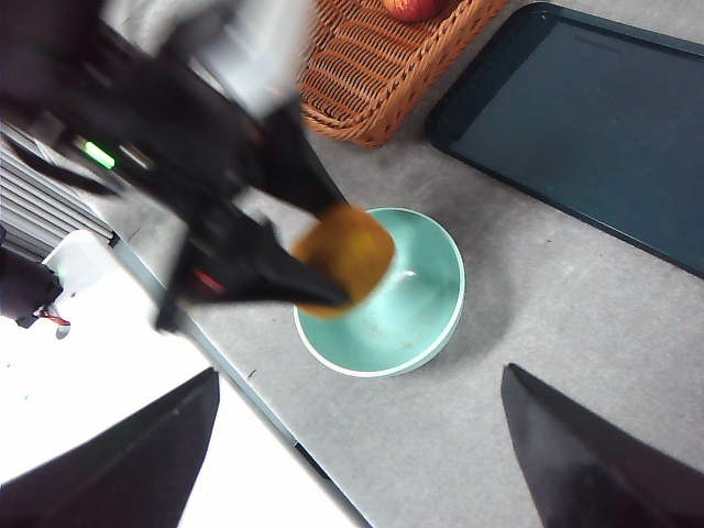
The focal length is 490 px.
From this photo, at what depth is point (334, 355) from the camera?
327mm

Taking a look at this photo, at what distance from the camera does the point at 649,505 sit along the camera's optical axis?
69 millimetres

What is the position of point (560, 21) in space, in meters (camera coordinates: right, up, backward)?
(0.170, 0.206, -0.425)

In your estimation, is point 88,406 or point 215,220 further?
point 88,406

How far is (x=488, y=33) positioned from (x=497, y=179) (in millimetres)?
156

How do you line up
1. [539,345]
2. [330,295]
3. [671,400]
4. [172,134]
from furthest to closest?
[539,345] > [671,400] > [330,295] > [172,134]

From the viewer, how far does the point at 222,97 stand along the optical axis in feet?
0.708

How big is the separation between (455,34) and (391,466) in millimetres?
326

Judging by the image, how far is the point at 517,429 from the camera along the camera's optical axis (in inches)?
4.37

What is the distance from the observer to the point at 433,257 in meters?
0.357

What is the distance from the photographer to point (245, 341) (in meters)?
0.412

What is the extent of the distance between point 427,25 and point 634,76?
189 mm

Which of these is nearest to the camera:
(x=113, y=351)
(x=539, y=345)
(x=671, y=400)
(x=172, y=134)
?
(x=172, y=134)

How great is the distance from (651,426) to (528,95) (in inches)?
10.34

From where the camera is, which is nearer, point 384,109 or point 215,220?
point 215,220

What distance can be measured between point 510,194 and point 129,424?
33.9 cm

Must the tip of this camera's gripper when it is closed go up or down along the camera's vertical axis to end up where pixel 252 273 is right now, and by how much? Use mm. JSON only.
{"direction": "up", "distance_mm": 25}

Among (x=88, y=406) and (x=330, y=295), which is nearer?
(x=330, y=295)

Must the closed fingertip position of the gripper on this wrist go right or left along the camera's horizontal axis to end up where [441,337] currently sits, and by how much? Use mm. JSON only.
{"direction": "right", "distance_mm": 45}

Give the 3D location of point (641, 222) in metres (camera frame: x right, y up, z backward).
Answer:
(0.188, 0.027, -0.333)

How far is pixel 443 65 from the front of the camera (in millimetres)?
435

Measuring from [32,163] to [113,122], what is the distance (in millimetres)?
77

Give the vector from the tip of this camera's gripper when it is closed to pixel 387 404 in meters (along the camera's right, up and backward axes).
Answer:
(0.018, -0.070, -0.226)

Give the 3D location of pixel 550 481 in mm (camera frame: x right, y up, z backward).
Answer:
(37, -43, -97)

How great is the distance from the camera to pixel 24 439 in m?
0.452

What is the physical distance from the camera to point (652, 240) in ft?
1.069

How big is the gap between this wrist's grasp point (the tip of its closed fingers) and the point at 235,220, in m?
0.123
